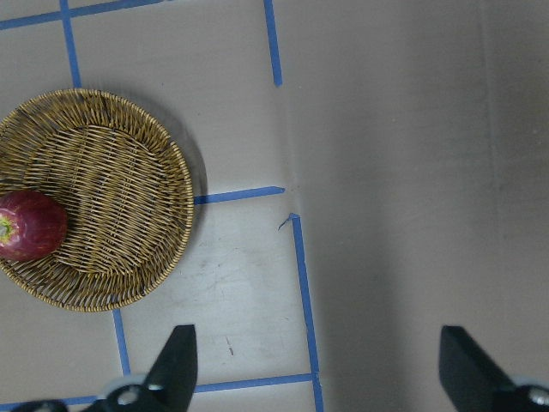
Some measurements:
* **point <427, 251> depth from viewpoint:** 47.7cm
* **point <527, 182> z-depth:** 46.5cm
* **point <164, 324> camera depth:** 49.4cm
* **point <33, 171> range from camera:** 46.7cm
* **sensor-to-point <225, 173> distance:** 47.1cm
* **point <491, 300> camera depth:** 48.3cm
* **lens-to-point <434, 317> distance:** 48.7cm
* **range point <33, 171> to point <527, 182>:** 57.5cm
